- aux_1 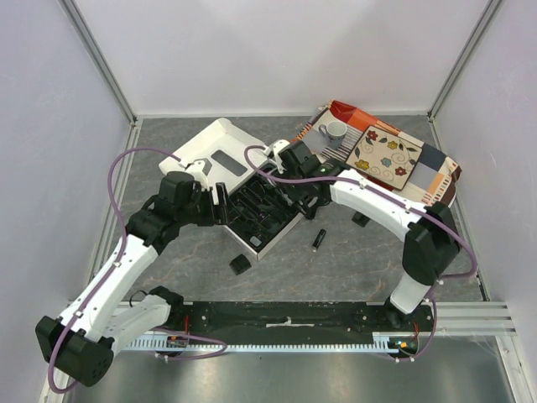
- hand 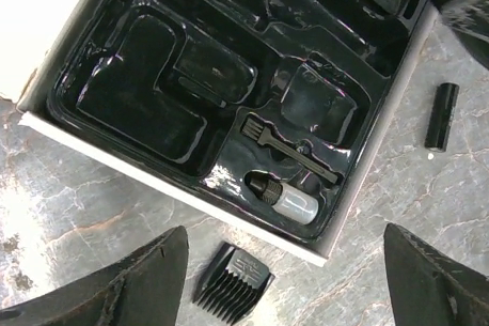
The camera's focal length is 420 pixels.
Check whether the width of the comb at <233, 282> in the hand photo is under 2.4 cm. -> nope
